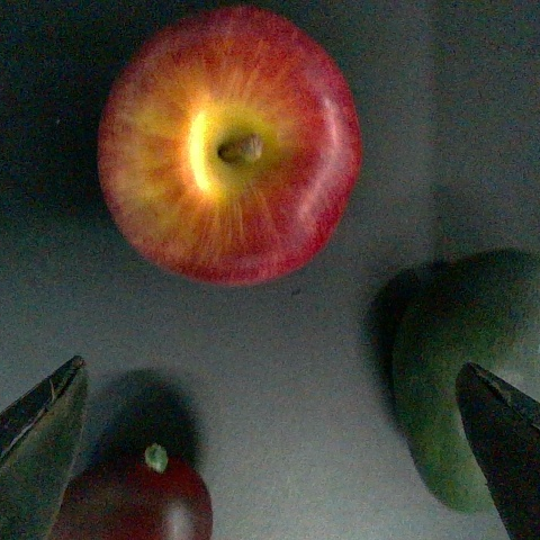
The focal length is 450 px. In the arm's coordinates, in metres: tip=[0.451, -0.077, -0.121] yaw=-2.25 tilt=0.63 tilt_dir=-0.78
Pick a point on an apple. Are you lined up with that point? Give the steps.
Apple: at (230, 144)
Going straight down, the gripper lands at: (238, 350)
Offset right in the picture ≈ -0.009 m
Offset up in the picture ≈ 0.057 m
Picture right, in the arm's axes = (cos(yaw), sin(yaw)) = (cos(-2.25), sin(-2.25)) = (-0.628, -0.778)
Picture up, in the arm's axes = (-sin(yaw), cos(yaw)) = (0.778, -0.628)
Move = offset right * picture right + offset up * picture up = -0.009 * (-0.628, -0.778) + 0.057 * (0.778, -0.628) = (0.050, -0.029) m
New position = tip + move = (0.451, -0.077) + (0.050, -0.029) = (0.501, -0.106) m
Length of the move = sqrt(0.050^2 + (-0.029)^2) = 0.058 m
Lined up (within 0.02 m)? 0.058 >= 0.02, so no
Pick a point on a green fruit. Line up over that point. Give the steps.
Green fruit: at (486, 320)
Going straight down, the gripper lands at: (238, 350)
Offset right in the picture ≈ 0.078 m
Offset up in the picture ≈ 0.014 m
Picture right, in the arm's axes = (cos(yaw), sin(yaw)) = (cos(-2.25), sin(-2.25)) = (-0.628, -0.778)
Picture up, in the arm's axes = (-sin(yaw), cos(yaw)) = (0.778, -0.628)
Move = offset right * picture right + offset up * picture up = 0.078 * (-0.628, -0.778) + 0.014 * (0.778, -0.628) = (-0.038, -0.069) m
New position = tip + move = (0.451, -0.077) + (-0.038, -0.069) = (0.413, -0.146) m
Length of the move = sqrt((-0.038)^2 + (-0.069)^2) = 0.079 m
Lined up to begin with (within 0.02 m)? 0.079 >= 0.02, so no
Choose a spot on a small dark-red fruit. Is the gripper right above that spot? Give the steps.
Small dark-red fruit: at (135, 501)
Going straight down, the gripper lands at: (238, 350)
Offset right in the picture ≈ -0.036 m
Offset up in the picture ≈ -0.050 m
Picture right, in the arm's axes = (cos(yaw), sin(yaw)) = (cos(-2.25), sin(-2.25)) = (-0.628, -0.778)
Picture up, in the arm's axes = (-sin(yaw), cos(yaw)) = (0.778, -0.628)
Move = offset right * picture right + offset up * picture up = -0.036 * (-0.628, -0.778) + (-0.050) * (0.778, -0.628) = (-0.016, 0.059) m
New position = tip + move = (0.451, -0.077) + (-0.016, 0.059) = (0.435, -0.018) m
Length of the move = sqrt((-0.016)^2 + 0.059^2) = 0.061 m
Lined up (within 0.02 m)? 0.061 >= 0.02, so no
